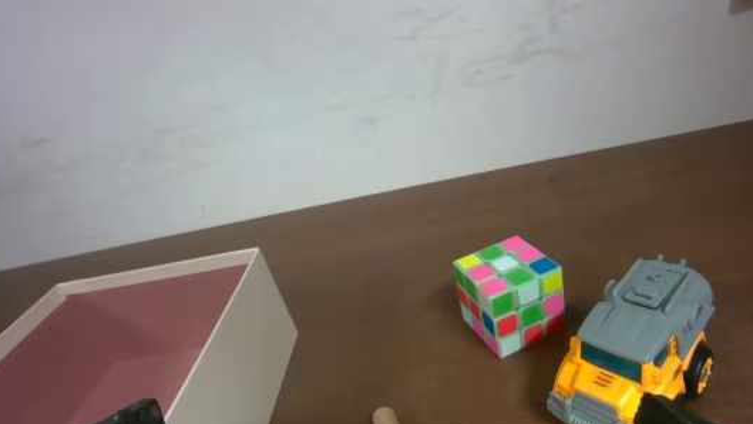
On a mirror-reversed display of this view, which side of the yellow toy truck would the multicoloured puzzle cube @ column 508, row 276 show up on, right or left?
right
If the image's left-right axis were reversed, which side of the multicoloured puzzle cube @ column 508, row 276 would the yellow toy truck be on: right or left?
left
